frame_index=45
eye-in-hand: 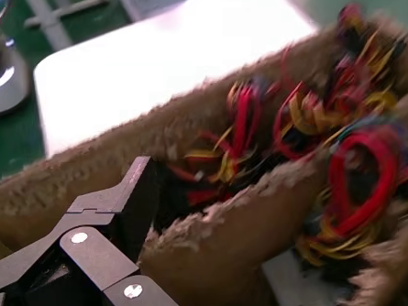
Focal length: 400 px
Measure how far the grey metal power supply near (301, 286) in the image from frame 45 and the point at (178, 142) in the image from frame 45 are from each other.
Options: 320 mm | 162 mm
162 mm
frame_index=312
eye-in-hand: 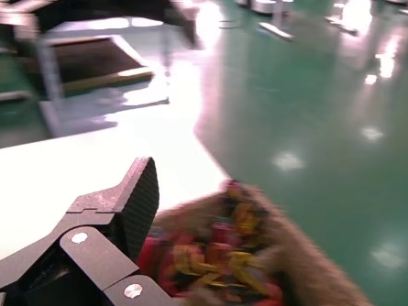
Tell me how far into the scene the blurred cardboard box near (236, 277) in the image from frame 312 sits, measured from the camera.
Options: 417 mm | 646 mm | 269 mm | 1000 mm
417 mm
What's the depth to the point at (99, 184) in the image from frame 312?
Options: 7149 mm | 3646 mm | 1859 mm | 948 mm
948 mm
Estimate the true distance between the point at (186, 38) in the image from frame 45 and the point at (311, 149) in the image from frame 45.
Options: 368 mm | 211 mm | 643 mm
643 mm
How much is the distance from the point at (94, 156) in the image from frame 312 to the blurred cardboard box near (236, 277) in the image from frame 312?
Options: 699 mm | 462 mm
699 mm
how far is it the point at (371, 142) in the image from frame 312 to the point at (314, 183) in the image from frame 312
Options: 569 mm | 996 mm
569 mm
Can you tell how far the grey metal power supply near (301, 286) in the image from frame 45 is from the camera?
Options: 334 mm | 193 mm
334 mm
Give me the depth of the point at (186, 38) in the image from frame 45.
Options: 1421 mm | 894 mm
894 mm
